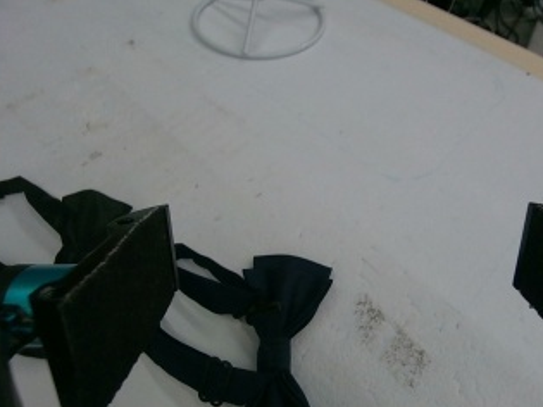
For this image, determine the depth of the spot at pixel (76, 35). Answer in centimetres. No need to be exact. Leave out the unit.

38

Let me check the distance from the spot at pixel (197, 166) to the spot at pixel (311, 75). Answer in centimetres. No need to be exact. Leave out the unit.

14

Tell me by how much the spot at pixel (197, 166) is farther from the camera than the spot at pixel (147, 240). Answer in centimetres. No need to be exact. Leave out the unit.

20

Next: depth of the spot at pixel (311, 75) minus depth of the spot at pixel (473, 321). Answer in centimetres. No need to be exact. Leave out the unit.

13

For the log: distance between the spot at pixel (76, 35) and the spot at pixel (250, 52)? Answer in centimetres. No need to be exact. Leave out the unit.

17

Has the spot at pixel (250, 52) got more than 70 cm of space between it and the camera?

no

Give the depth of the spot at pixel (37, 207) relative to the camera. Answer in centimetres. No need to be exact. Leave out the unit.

25

